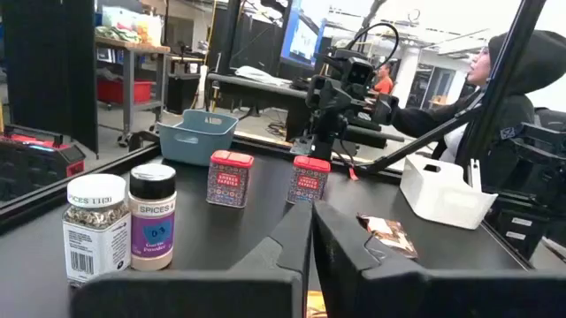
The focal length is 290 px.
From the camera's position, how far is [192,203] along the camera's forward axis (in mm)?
458

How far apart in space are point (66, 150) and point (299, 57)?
1.422m

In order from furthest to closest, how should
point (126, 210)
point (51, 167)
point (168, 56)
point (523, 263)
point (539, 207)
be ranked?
point (168, 56) → point (51, 167) → point (539, 207) → point (523, 263) → point (126, 210)

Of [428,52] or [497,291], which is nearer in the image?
[497,291]

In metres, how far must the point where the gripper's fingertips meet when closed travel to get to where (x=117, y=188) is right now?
0.223

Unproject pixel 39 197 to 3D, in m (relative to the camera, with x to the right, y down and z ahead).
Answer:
(-0.326, 0.047, 0.375)

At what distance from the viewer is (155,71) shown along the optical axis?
331.0 cm

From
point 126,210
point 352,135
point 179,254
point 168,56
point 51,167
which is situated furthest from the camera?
point 168,56

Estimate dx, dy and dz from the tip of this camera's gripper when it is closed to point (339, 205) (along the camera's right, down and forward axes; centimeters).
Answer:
(9.3, 6.5, 44.0)

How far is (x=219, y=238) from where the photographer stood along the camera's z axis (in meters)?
0.382

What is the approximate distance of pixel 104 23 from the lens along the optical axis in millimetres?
2665

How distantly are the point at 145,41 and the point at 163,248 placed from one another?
3142 millimetres

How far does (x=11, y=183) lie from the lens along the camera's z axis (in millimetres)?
1686

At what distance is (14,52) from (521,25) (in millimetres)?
3514

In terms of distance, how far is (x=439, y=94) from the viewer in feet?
14.218

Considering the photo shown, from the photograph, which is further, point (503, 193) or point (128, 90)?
point (128, 90)

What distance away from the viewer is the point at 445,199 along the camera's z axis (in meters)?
0.535

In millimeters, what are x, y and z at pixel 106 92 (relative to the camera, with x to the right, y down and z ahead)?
(-1814, -704, 2878)

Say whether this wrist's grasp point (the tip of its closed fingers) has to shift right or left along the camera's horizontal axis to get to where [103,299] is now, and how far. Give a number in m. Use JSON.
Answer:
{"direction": "left", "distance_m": 0.033}

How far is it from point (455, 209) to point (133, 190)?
1.785ft

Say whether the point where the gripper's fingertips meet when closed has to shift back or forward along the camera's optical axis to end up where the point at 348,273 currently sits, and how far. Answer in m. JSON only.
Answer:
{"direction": "back", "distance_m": 0.046}

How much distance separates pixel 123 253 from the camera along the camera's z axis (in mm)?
283

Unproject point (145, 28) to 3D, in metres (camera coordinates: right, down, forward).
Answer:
(-1.399, -1.329, 2.835)

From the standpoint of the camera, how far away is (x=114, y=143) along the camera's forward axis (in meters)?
2.868

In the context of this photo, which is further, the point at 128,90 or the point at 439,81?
the point at 439,81

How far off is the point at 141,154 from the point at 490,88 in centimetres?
77.6

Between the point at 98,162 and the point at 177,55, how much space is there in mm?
2651
